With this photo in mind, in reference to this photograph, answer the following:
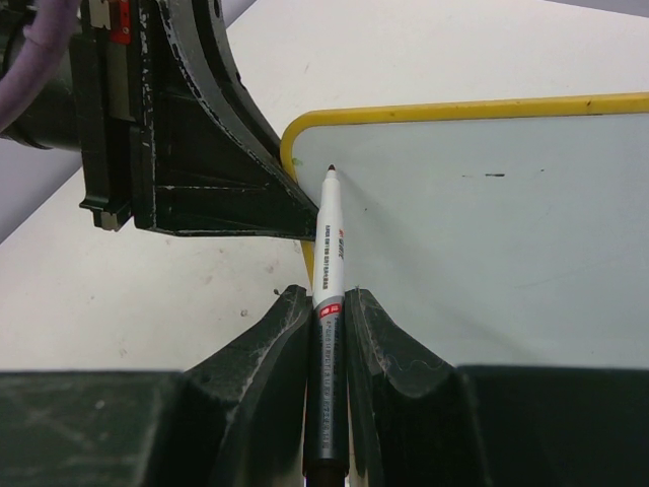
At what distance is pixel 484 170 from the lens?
17.3cm

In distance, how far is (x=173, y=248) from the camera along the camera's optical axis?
46.4 centimetres

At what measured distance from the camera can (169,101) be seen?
0.175 m

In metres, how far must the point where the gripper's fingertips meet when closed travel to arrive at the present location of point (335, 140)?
0.073

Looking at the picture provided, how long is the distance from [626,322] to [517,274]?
5.1cm

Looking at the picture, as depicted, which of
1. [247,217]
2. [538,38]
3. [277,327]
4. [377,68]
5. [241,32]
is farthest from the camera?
[241,32]

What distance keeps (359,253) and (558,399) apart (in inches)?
7.25

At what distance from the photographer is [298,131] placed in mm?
191

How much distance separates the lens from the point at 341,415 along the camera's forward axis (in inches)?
3.96

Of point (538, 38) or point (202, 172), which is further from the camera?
point (538, 38)

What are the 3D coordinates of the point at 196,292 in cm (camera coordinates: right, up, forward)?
(-12.3, -4.7, 42.5)

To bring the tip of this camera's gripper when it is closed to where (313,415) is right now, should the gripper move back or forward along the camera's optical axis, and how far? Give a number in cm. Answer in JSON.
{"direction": "back", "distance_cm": 4.9}

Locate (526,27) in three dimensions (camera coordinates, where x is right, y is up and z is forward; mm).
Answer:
(216, 230, 459)

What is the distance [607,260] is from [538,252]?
2.7 centimetres

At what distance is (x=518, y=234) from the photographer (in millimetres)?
183

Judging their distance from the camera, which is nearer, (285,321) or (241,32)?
(285,321)

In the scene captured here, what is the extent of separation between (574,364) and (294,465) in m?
0.179

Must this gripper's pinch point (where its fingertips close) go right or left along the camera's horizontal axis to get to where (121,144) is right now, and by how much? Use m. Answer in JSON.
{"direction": "left", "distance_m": 0.083}

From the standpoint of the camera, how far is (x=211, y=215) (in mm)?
203

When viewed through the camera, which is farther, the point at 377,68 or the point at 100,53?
the point at 377,68

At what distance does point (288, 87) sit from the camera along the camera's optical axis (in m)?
0.537

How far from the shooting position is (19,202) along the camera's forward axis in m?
0.578

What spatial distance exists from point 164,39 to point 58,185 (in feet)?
1.738

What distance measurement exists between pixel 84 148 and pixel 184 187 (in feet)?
0.134

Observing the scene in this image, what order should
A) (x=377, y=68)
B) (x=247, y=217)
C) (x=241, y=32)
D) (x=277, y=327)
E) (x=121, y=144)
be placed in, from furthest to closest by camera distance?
(x=241, y=32) > (x=377, y=68) > (x=247, y=217) > (x=121, y=144) > (x=277, y=327)

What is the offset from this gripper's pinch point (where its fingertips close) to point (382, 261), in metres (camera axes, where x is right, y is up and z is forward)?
(0.027, 0.009, 0.064)

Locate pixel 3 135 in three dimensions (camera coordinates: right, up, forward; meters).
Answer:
(-0.141, 0.048, 0.195)
